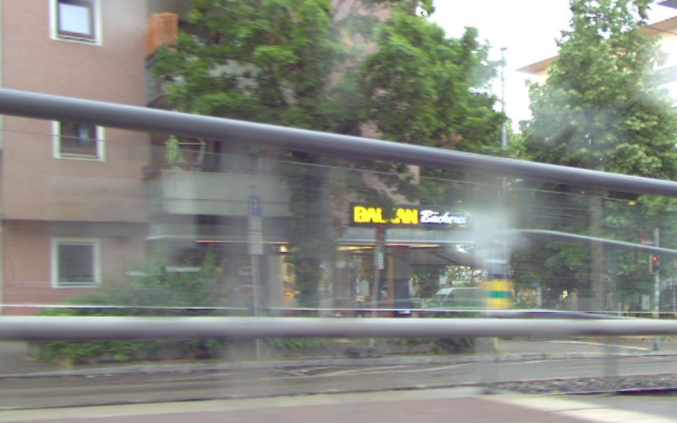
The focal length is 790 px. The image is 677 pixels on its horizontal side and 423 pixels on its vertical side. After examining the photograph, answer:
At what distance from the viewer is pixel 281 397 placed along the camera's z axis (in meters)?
3.78

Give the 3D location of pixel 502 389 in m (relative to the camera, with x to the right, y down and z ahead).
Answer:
(0.89, 0.93, 4.22)

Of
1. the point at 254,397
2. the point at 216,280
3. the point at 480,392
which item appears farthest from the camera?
the point at 480,392

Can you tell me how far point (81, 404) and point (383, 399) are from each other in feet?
21.6

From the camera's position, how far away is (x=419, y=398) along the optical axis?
384cm

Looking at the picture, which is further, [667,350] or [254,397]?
[667,350]

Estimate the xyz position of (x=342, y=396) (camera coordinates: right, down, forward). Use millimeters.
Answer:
(19, 902, 3936)

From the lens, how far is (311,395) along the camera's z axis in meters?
3.95

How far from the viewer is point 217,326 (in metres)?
1.63

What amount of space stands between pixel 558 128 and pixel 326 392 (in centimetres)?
2803

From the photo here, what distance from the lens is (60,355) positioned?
15421 mm

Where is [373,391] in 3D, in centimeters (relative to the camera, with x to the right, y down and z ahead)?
(18, 91, 407)

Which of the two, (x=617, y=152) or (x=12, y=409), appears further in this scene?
(x=617, y=152)

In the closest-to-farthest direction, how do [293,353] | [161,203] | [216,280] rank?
[216,280]
[293,353]
[161,203]

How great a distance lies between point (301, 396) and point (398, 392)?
0.52m

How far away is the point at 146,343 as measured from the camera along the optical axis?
53.6ft

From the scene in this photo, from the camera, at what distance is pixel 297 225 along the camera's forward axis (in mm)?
18774

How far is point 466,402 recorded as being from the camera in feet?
12.9

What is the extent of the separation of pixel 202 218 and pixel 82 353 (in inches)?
218

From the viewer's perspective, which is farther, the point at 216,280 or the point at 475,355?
the point at 475,355

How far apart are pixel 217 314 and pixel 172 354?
15.2m

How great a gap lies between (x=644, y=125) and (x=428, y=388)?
95.6 ft

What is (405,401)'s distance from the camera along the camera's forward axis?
148 inches
